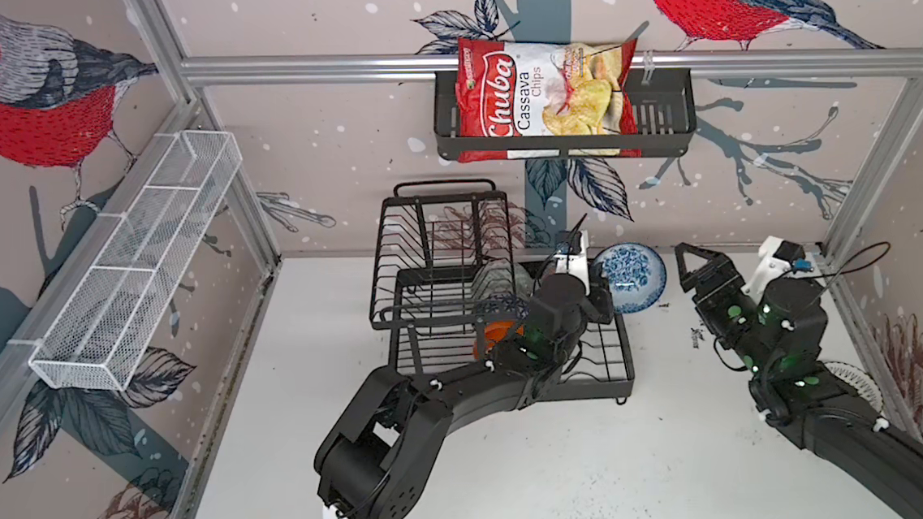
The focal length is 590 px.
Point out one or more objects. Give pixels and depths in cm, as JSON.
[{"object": "red cassava chips bag", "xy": [502, 88], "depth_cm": 90.6}]
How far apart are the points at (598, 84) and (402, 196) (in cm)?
36.4
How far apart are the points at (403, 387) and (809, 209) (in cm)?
100.6
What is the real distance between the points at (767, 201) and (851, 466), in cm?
76.4
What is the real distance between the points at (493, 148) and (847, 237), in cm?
80.2
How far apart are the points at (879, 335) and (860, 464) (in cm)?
70.4
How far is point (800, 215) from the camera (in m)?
1.24
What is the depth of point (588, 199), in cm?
121.3
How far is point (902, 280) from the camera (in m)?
1.10
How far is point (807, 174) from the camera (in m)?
1.16
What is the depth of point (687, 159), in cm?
114.3
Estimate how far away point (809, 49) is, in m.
0.97
